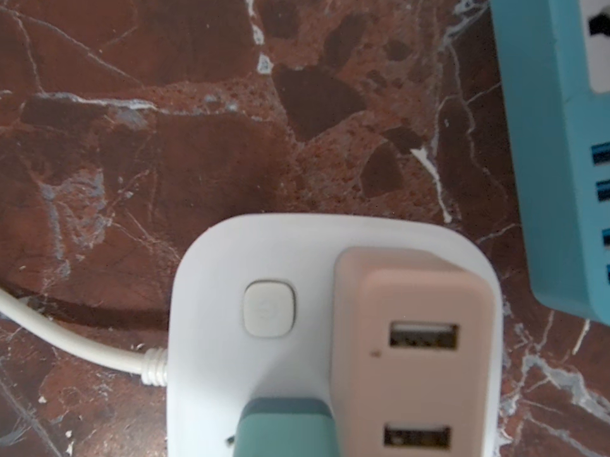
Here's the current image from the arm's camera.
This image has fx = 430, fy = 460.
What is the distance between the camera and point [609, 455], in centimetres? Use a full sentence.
Point [609, 455] appears at a camera distance of 15.6 centimetres.
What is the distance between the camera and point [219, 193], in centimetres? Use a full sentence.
Point [219, 193] appears at a camera distance of 15.2 centimetres.
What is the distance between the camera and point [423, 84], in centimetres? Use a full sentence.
Point [423, 84] appears at a camera distance of 15.2 centimetres.
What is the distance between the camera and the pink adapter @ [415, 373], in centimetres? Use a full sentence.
The pink adapter @ [415, 373] appears at a camera distance of 7.9 centimetres.
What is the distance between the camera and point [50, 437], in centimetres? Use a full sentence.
Point [50, 437] appears at a camera distance of 15.4 centimetres.
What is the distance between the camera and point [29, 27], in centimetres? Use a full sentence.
Point [29, 27] appears at a camera distance of 15.0 centimetres.
